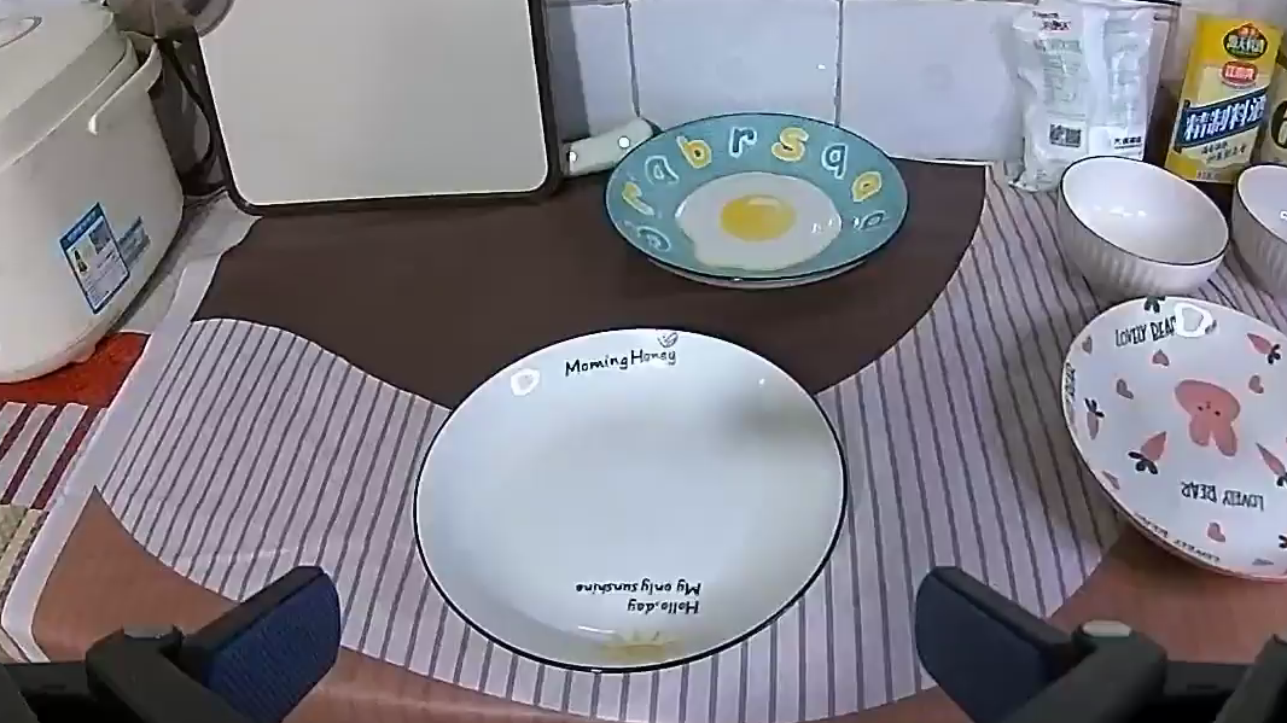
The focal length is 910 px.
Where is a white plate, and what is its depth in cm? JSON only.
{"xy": [629, 496], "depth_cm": 46.0}
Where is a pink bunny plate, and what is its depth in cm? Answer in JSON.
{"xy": [1221, 436], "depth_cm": 43.4}
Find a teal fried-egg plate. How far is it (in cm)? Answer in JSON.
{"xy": [756, 200], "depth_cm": 62.8}
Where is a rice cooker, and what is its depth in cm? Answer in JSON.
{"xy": [5, 200], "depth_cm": 48.3}
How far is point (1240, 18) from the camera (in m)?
0.478
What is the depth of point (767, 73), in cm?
64.8
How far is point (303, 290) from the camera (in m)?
0.624
